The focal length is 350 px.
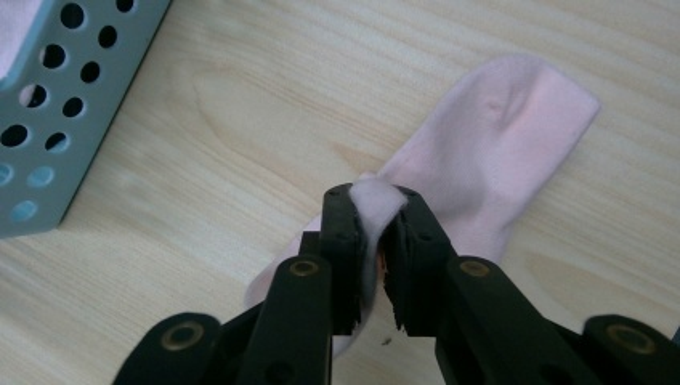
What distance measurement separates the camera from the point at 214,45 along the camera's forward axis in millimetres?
149

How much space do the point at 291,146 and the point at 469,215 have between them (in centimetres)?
7.5

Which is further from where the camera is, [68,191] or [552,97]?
[68,191]

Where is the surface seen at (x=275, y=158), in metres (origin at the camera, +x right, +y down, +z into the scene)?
(-0.027, -0.014, 0.146)

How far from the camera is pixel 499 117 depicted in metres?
0.112

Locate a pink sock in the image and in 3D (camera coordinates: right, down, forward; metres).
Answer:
[489,145], at (0.049, -0.015, 0.114)

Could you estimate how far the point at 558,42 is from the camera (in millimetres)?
134

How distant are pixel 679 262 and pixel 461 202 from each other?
3.47 inches

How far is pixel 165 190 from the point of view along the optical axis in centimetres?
15.2

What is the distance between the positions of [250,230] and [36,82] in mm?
88

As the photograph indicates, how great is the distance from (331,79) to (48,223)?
135mm

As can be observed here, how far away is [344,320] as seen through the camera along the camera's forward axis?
0.258 feet

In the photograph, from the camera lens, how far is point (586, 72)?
132 mm

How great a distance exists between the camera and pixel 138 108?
15.3 centimetres

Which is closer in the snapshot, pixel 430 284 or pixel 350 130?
pixel 430 284

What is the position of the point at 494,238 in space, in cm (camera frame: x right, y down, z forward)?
(5.0, 1.5, 11.3)

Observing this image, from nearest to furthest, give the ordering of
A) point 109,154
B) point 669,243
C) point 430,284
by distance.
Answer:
point 430,284
point 669,243
point 109,154

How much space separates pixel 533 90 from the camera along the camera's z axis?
10.8cm
